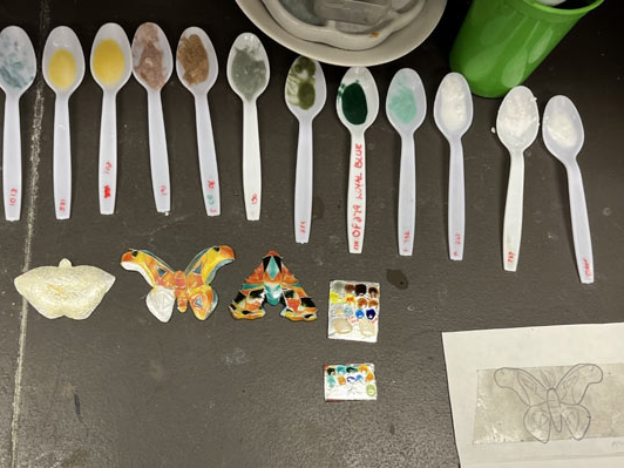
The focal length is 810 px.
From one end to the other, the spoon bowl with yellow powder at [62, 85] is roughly 14.4 centimeters.
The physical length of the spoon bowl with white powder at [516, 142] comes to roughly 14.1 centimeters.
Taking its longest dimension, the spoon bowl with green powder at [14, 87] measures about 14.3 centimeters.
